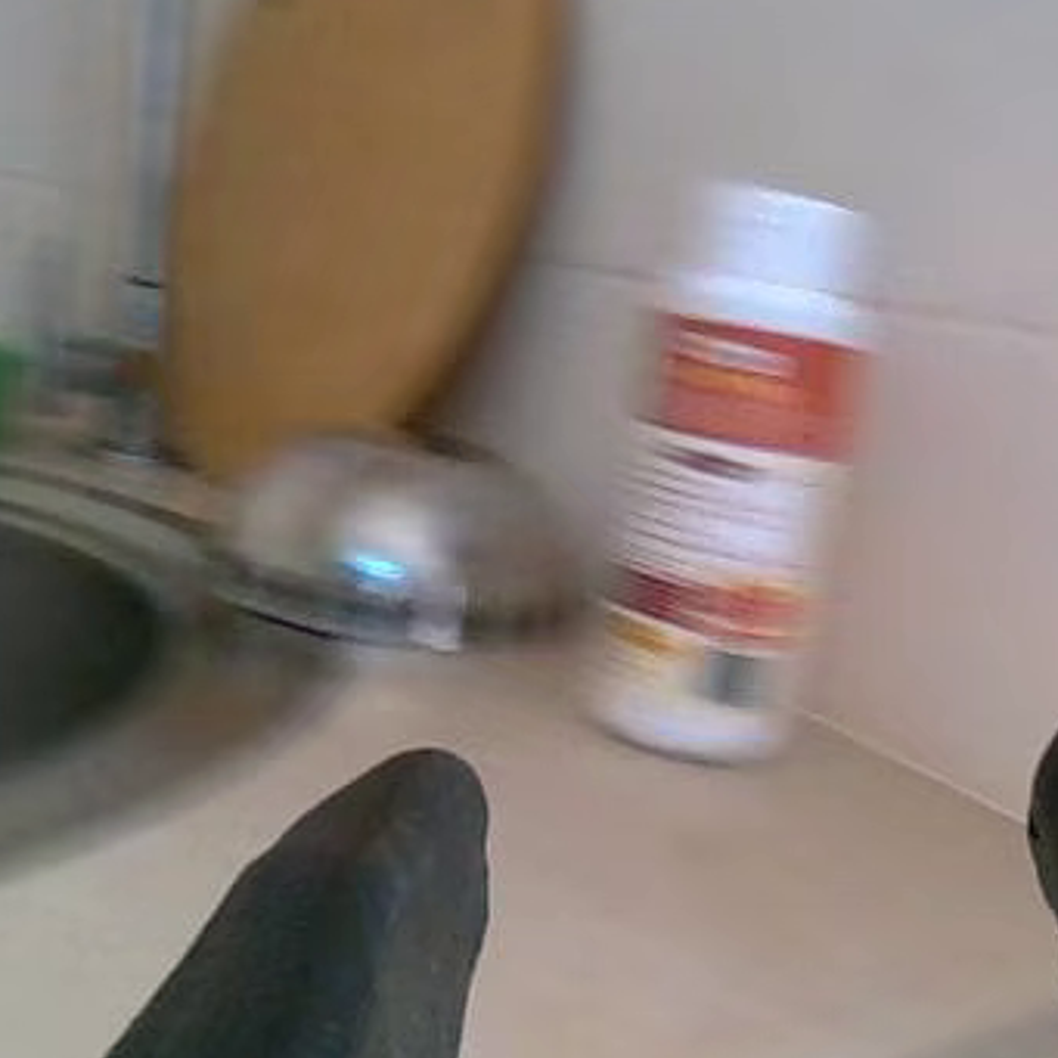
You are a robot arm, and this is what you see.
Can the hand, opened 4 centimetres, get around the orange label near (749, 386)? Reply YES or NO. YES.
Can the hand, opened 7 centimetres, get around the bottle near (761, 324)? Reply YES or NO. YES.
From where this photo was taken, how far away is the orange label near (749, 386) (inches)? The orange label near (749, 386) sits about 11.8 inches away.
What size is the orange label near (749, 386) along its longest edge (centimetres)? Somewhere around 4.8 centimetres.
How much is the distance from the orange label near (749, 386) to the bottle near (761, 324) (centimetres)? They're about 1.5 centimetres apart.
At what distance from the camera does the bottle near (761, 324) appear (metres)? About 0.298 metres.
